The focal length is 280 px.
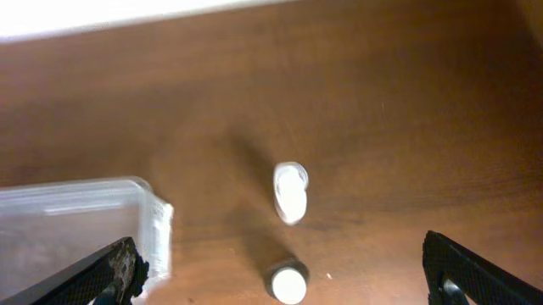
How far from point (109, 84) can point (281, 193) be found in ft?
1.200

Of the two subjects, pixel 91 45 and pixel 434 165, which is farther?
pixel 91 45

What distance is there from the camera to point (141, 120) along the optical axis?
43.3 centimetres

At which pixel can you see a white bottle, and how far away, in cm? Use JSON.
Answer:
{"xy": [290, 191], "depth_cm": 27.1}

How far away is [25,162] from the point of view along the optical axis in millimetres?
416

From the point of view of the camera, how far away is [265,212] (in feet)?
1.257

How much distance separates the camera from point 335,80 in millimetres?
448

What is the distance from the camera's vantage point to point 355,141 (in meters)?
0.413

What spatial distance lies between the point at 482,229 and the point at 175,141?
1.482 ft

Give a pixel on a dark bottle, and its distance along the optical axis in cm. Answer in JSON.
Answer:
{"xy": [288, 282], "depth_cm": 25.6}

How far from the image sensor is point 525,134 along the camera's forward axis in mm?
410

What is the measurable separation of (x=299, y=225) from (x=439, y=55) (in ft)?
1.214

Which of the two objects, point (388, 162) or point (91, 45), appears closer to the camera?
point (388, 162)

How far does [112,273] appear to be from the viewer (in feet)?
0.245

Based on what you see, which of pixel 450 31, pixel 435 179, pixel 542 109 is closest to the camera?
pixel 435 179

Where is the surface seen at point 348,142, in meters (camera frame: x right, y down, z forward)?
(0.119, -0.013, 0.413)

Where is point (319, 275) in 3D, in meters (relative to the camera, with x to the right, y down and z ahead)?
(0.065, 0.162, 0.356)

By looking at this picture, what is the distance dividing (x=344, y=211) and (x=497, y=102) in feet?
1.001

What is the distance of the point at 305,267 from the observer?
1.179 feet
